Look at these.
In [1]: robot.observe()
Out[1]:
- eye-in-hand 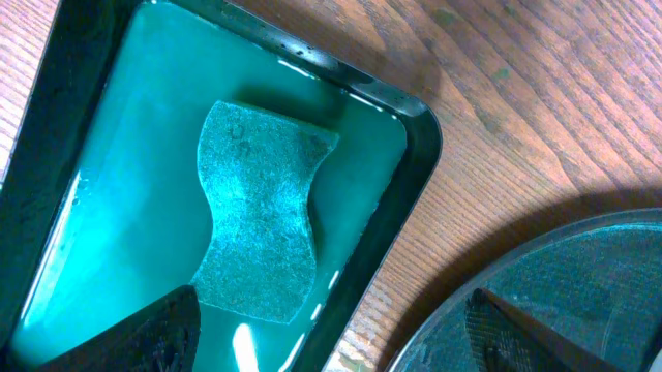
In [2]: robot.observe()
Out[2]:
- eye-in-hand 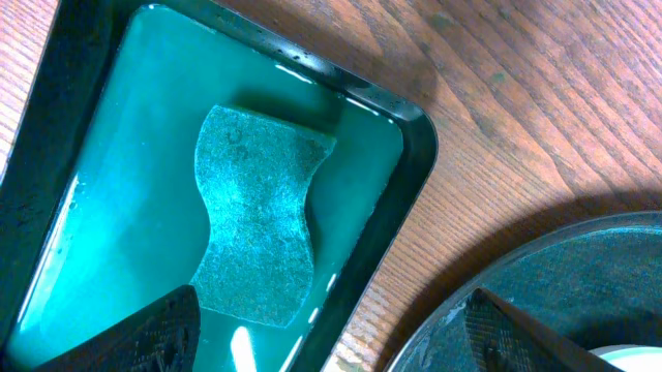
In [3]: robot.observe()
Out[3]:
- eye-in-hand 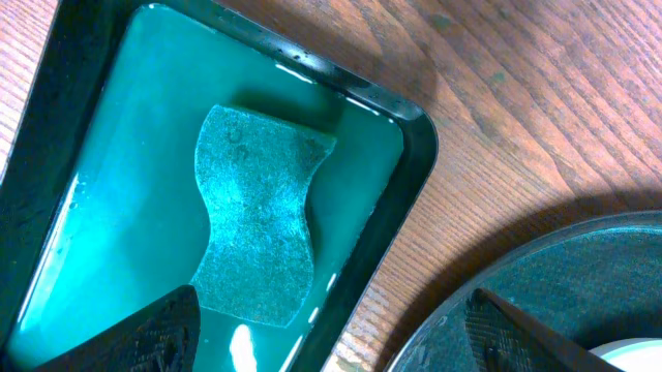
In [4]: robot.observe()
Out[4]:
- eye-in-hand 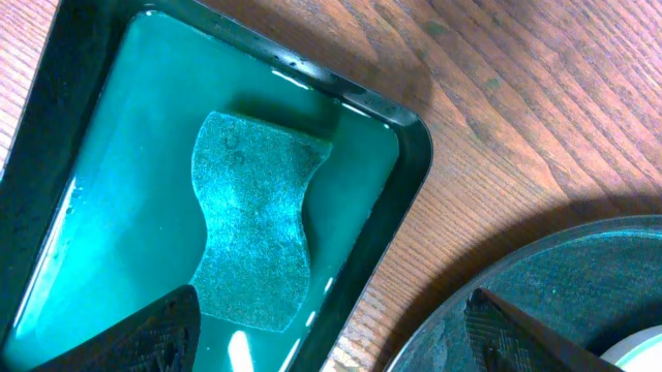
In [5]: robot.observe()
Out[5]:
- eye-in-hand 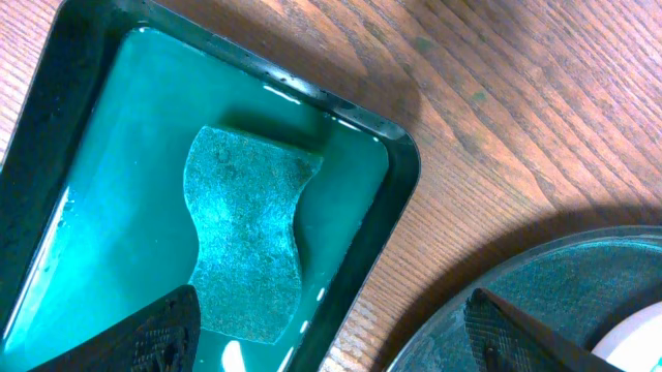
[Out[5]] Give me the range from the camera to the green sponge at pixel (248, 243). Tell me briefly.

I'd estimate 18.6 cm.

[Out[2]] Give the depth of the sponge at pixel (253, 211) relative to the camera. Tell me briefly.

Depth: 18.2 cm.

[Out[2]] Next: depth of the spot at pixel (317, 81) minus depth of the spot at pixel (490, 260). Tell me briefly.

Something like -3.1 cm.

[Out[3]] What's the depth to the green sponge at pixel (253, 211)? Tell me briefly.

About 18.2 cm.

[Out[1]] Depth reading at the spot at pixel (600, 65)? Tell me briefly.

20.4 cm from the camera.

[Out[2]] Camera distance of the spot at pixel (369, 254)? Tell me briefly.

About 19.6 cm from the camera.

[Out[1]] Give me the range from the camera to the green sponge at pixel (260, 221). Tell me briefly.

Around 18.3 cm.

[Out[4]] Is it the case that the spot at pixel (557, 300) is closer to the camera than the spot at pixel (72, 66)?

No.

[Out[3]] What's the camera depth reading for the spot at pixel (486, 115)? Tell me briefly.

20.7 cm from the camera.

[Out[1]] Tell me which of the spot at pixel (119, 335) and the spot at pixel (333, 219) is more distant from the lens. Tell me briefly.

The spot at pixel (333, 219) is the farther one.

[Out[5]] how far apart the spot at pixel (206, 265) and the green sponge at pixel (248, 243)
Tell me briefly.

Estimated: 2.9 cm.

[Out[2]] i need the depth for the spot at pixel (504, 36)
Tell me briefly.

20.0 cm from the camera.

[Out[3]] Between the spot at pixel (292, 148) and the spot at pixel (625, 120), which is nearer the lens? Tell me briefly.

The spot at pixel (292, 148) sits closer.

